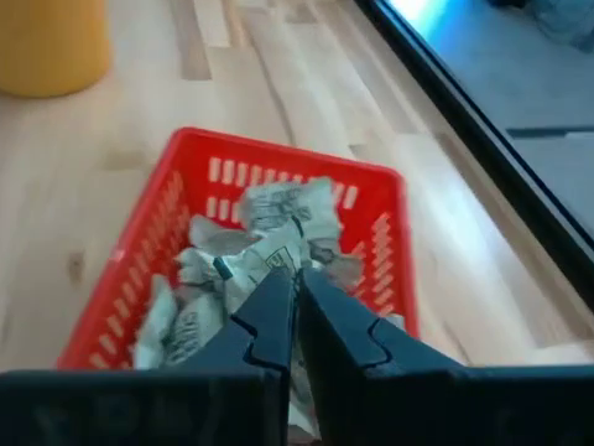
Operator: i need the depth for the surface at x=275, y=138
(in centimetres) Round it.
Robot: 29 centimetres.
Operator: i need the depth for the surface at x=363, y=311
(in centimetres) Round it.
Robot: 8 centimetres.
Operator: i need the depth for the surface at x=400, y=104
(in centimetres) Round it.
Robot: 34 centimetres.
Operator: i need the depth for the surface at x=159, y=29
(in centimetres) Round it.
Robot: 36 centimetres.
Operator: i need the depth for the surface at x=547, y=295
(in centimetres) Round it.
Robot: 24 centimetres.
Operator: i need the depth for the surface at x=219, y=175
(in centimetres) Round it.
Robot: 20 centimetres.
